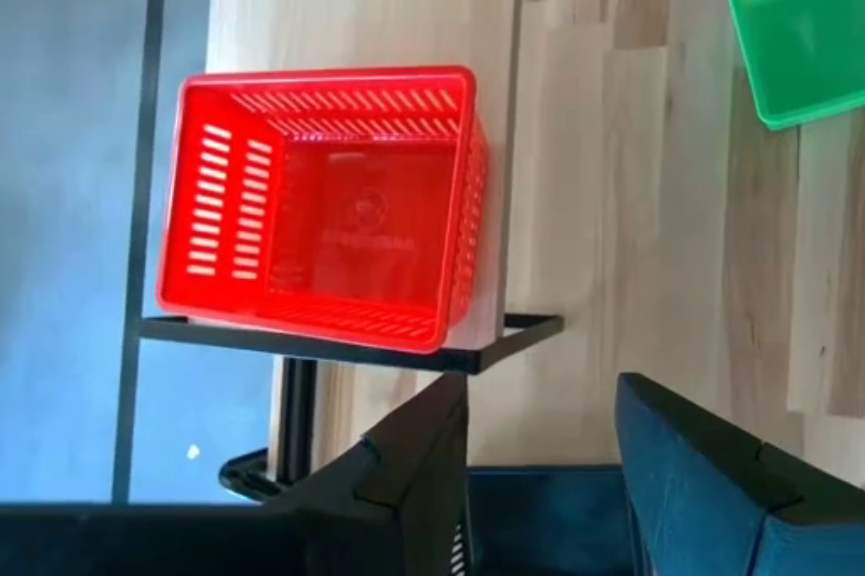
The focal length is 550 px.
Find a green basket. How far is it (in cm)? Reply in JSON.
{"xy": [842, 51], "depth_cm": 35.1}
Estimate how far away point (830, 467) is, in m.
0.35
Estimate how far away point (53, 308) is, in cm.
185.3
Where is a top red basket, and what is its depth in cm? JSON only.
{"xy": [331, 169], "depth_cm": 29.7}
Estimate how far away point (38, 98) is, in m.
1.91
